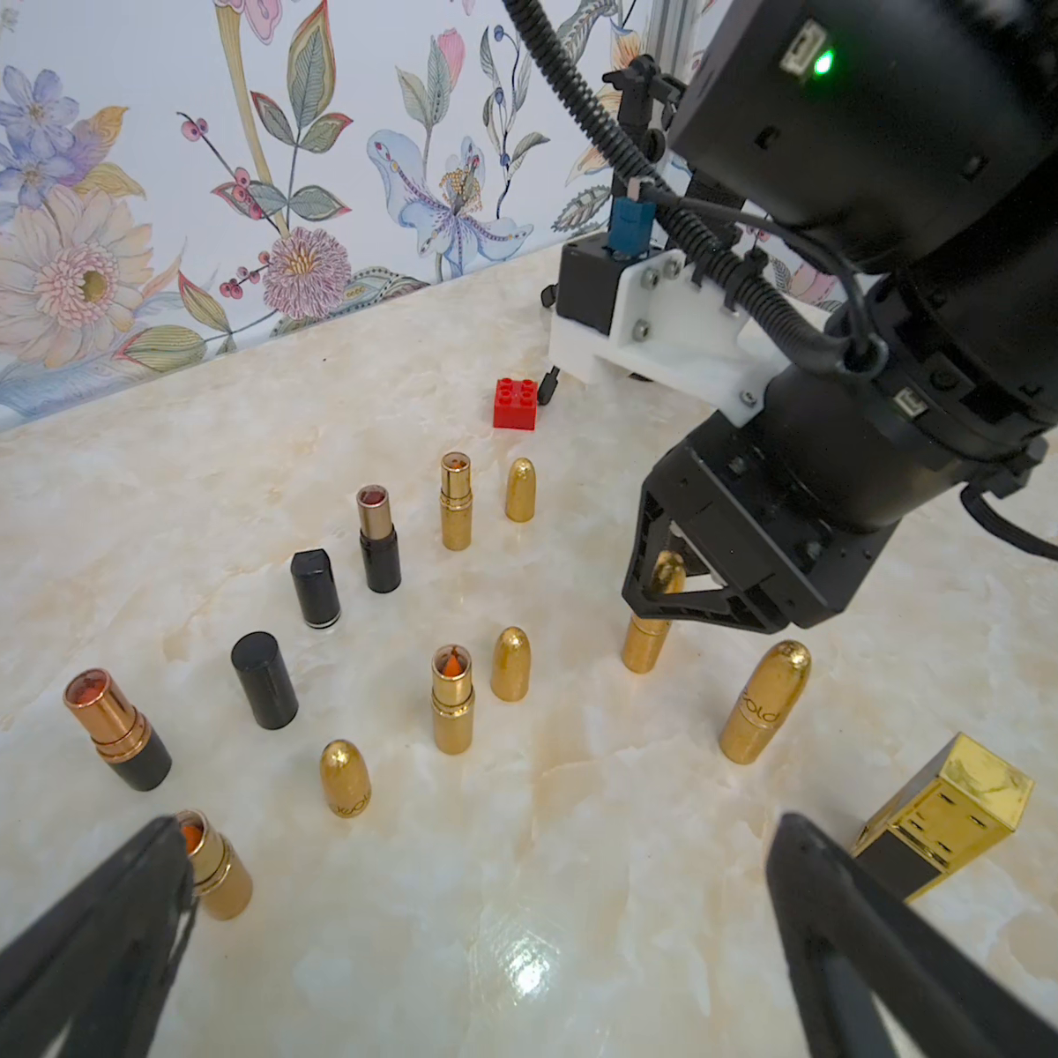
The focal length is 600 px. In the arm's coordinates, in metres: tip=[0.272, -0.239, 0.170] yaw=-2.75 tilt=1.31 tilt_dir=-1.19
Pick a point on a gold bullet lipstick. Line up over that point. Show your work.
Gold bullet lipstick: pixel (644, 646)
Spot straight below the gripper: (471, 1050)
Offset right in the image ≈ 0.086 m
Offset up in the image ≈ 0.143 m
Image right, in the arm's axes = (cos(yaw), sin(yaw)) = (cos(-2.75), sin(-2.75)) = (-0.924, -0.382)
Image up, in the arm's axes = (-sin(yaw), cos(yaw)) = (0.382, -0.924)
Move = offset right × image right + offset up × image up = 0.086 × (-0.924, -0.382) + 0.143 × (0.382, -0.924) = (-0.025, -0.165) m
Goal = tip + move = (0.272, -0.239) + (-0.025, -0.165) = (0.247, -0.404) m
Distance to move = √((-0.025)² + (-0.165)²) = 0.167 m
Already lined up (within 0.02 m)? 0.167 ≥ 0.02, so no
